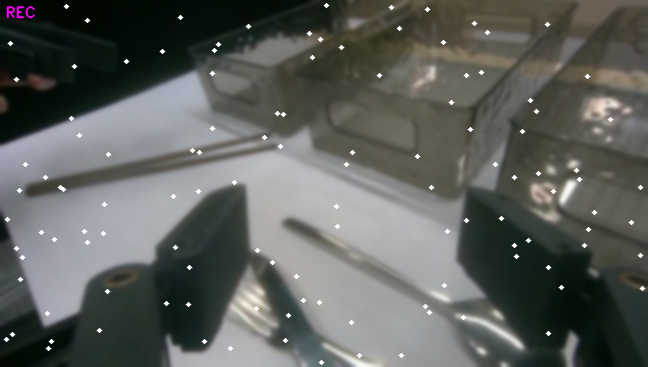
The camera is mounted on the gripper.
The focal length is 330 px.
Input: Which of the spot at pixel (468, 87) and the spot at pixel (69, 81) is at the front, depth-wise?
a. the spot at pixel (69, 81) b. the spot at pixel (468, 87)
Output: a. the spot at pixel (69, 81)
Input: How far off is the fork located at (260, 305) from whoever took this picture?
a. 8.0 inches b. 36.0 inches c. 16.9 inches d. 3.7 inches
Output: a. 8.0 inches
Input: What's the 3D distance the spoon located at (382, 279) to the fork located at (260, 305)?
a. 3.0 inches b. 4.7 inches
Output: a. 3.0 inches
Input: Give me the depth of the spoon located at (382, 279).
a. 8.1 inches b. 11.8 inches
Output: a. 8.1 inches
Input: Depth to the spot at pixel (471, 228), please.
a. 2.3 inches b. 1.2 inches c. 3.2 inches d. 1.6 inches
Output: c. 3.2 inches
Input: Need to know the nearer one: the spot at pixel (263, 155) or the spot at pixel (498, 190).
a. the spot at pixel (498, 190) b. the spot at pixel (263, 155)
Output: a. the spot at pixel (498, 190)
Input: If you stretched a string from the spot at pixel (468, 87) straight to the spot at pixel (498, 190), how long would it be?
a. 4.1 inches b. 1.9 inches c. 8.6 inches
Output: c. 8.6 inches
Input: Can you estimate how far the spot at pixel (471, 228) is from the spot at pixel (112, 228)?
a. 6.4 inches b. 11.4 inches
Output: b. 11.4 inches
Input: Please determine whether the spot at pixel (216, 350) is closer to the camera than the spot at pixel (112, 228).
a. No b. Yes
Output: b. Yes
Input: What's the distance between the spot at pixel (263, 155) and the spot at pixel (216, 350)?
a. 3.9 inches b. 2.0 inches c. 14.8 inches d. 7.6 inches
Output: d. 7.6 inches
